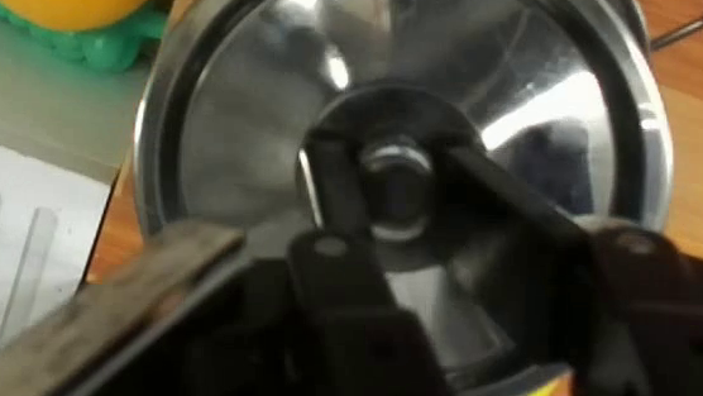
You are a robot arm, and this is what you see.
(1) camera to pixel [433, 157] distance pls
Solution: About 17.1 cm.
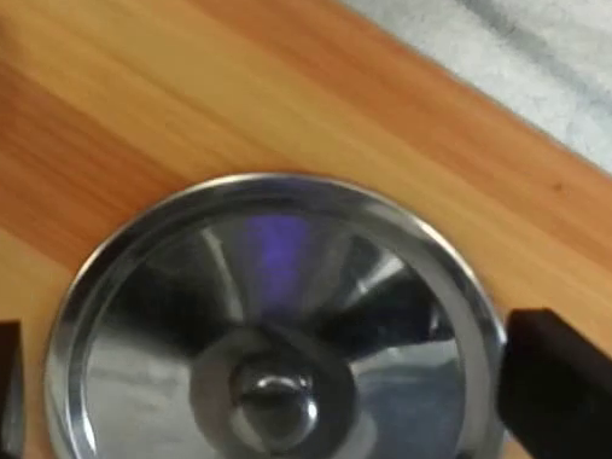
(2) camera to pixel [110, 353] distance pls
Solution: About 19.5 cm.
